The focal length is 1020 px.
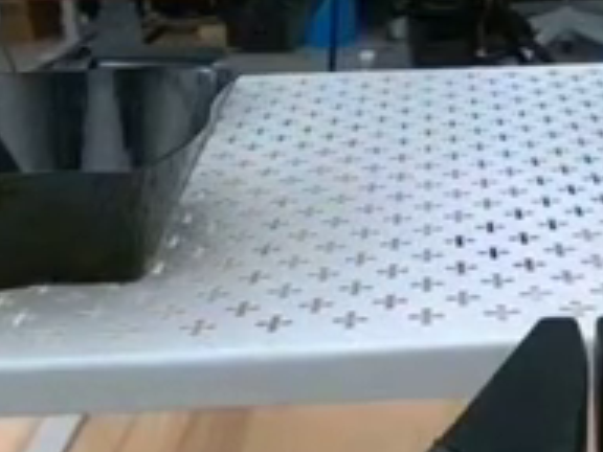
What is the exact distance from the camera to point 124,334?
0.221 m

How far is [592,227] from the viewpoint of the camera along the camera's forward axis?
0.248 meters

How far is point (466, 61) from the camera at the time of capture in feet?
2.411

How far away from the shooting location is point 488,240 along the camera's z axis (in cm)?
24.7

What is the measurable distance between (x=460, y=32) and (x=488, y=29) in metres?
0.024

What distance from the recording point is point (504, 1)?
728 mm

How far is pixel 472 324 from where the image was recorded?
0.208 m

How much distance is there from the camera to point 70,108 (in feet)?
0.972

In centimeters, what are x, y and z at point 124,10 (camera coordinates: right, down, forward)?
(-37.9, -47.8, 235.2)

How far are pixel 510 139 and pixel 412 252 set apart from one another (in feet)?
0.280

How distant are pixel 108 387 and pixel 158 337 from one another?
1.4cm

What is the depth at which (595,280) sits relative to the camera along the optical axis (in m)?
0.221

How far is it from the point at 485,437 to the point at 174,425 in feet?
1.233

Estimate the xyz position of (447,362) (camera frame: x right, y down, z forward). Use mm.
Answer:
(29, 27, 202)

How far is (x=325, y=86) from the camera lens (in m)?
0.386

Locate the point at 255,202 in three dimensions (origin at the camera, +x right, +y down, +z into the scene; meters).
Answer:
(-0.011, -0.007, 0.284)

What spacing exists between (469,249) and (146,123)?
0.101 meters

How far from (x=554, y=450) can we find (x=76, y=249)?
176 millimetres
